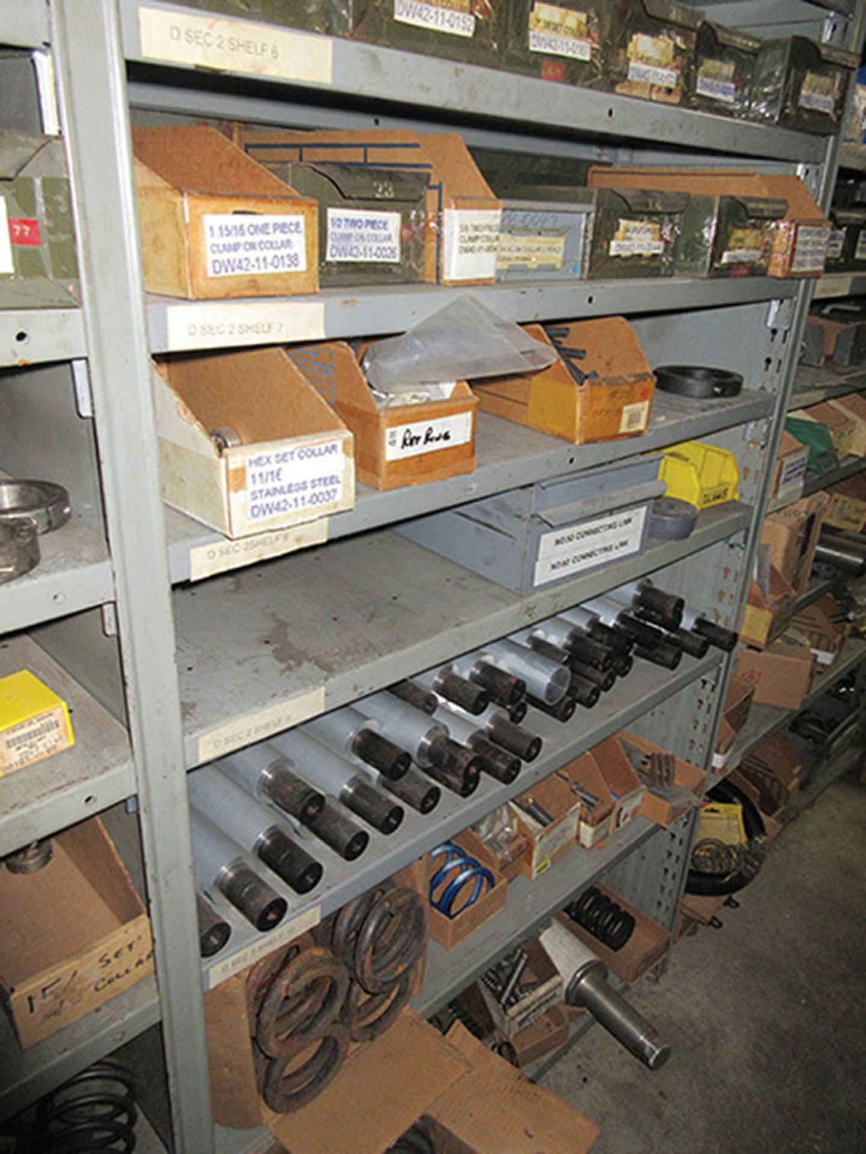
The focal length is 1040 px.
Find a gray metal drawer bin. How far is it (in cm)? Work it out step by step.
Pixel: (548, 525)
Edges: (397, 532), (663, 490)
Size in pixels = sqrt((663 - 397)^2 + (532 - 490)^2) = 269 px
Physical size ≈ 40.9 cm
Distance from the camera = focal length * physical size / size in pixels = 1040 * 40.9 / 269 = 158.1 cm
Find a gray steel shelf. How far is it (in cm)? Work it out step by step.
Pixel: (425, 303)
Edges: (148, 326), (794, 284)
Size in pixels = sqrt((794 - 148)^2 + (326 - 284)^2) = 647 px
Physical size ≈ 70.9 cm
Distance from the camera = focal length * physical size / size in pixels = 1040 * 70.9 / 647 = 114.0 cm
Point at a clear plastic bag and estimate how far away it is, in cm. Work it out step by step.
Pixel: (455, 348)
Edges: (362, 365), (549, 346)
Size in pixels = sqrt((549 - 362)^2 + (365 - 346)^2) = 188 px
Physical size ≈ 22.3 cm
Distance from the camera = focal length * physical size / size in pixels = 1040 * 22.3 / 188 = 123.4 cm
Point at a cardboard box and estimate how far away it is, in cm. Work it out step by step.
Pixel: (410, 152)
Edges: (239, 127), (498, 238)
Size in pixels = sqrt((498 - 239)^2 + (238 - 127)^2) = 282 px
Physical size ≈ 33.5 cm
Distance from the camera = focal length * physical size / size in pixels = 1040 * 33.5 / 282 = 123.5 cm
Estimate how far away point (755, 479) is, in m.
2.023
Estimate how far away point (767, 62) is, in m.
1.540
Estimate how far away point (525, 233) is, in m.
1.322
